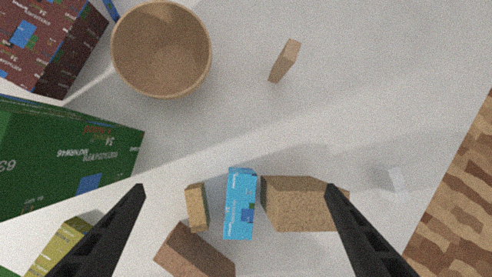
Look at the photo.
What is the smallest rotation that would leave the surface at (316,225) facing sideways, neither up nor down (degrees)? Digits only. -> 90
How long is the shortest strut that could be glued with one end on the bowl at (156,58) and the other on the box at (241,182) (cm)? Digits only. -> 12.0
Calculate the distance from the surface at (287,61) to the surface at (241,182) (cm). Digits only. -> 16.8
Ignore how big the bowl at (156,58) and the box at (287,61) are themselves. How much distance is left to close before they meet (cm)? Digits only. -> 8.9
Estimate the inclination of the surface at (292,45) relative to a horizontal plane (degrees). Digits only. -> 1
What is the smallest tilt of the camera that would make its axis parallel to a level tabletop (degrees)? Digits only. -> 85
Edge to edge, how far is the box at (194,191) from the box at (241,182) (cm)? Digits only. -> 2.2
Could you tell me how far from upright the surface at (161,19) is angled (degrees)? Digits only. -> 19
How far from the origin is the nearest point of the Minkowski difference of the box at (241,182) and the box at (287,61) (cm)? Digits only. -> 14.8
